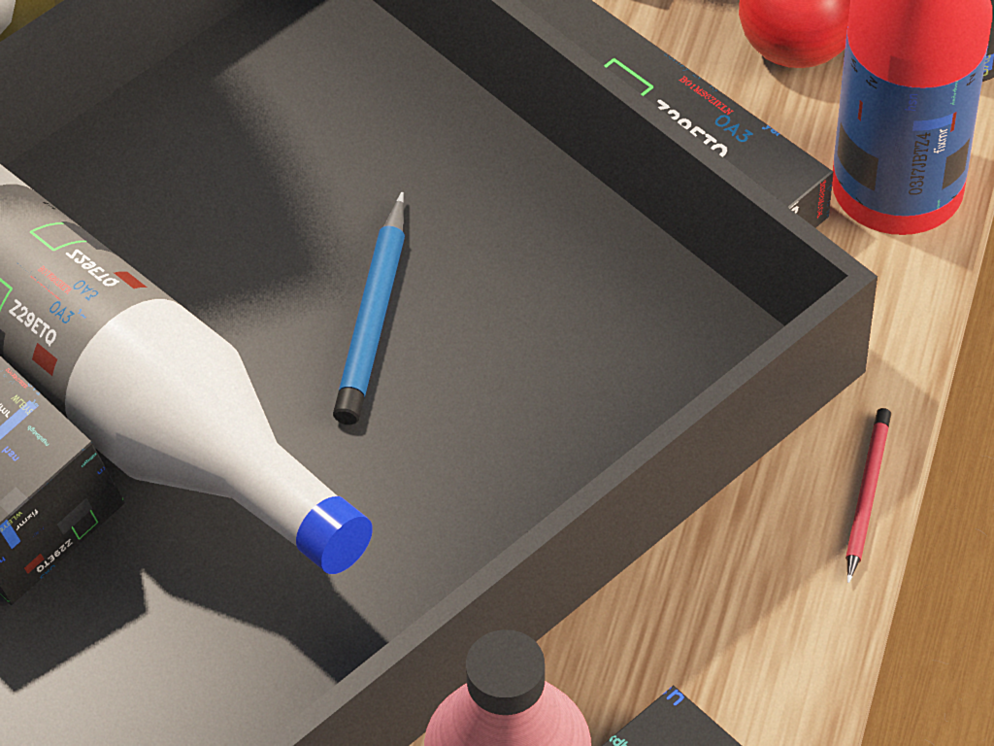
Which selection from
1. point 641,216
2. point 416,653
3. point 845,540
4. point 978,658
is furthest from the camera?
point 978,658

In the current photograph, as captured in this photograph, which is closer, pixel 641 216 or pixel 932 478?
pixel 641 216

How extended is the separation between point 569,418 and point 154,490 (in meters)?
0.20

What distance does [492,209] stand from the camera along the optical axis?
161.5 cm

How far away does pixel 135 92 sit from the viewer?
1665 mm

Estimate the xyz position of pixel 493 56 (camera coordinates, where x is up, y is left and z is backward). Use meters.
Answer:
(0.160, 0.002, -1.635)

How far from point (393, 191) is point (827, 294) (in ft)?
0.82

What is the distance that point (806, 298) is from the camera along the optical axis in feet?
5.04

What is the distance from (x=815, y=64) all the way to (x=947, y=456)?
70.4cm

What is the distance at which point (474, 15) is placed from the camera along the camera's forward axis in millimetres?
1624

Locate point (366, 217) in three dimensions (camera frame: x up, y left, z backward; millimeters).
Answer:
(78, 65, -1613)

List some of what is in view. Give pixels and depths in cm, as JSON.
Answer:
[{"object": "pen", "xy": [867, 491], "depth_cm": 150.5}, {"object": "marker", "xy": [370, 318], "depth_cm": 155.9}]

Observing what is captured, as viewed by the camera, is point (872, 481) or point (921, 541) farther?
point (921, 541)

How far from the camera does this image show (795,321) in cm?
148.0

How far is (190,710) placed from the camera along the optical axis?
1.45 metres

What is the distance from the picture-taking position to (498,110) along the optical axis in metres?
1.65

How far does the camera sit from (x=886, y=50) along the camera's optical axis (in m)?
1.50

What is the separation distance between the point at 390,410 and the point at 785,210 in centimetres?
21.1
